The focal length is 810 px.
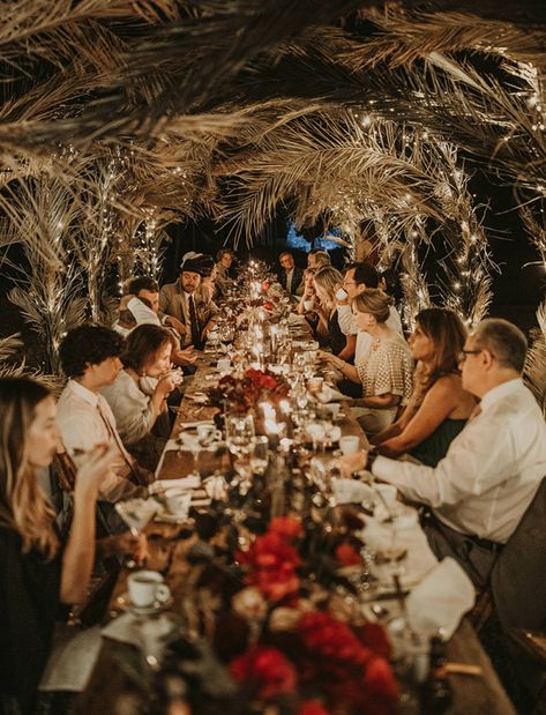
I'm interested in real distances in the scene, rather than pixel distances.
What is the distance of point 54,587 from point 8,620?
0.64ft

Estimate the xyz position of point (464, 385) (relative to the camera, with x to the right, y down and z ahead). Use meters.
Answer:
(0.84, 0.12, 3.55)

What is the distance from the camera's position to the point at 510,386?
132 inches

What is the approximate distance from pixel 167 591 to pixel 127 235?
333 inches

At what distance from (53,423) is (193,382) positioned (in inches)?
135

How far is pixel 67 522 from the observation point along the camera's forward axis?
140 inches

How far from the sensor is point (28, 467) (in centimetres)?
259

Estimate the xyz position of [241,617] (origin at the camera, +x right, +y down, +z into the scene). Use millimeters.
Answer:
(-62, 516, 1615)

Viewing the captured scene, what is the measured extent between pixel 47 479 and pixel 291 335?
5.48 metres

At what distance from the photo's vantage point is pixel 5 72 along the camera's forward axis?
3.97 metres

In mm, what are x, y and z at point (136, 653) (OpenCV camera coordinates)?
(-334, 725, 1993)

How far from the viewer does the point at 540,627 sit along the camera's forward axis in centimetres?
295

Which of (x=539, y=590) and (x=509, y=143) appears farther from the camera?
(x=509, y=143)

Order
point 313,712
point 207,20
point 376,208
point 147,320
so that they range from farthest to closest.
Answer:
point 376,208, point 147,320, point 207,20, point 313,712

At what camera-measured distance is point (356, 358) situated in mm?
6469

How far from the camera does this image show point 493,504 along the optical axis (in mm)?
3260

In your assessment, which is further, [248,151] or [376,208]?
[376,208]

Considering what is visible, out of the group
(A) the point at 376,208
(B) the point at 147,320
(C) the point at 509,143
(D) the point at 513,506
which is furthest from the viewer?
(A) the point at 376,208

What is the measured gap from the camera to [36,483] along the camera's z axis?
8.63ft

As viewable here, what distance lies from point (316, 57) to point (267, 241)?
67.6 feet

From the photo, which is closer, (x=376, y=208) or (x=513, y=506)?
(x=513, y=506)

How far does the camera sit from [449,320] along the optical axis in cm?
432

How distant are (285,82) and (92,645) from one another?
2704mm
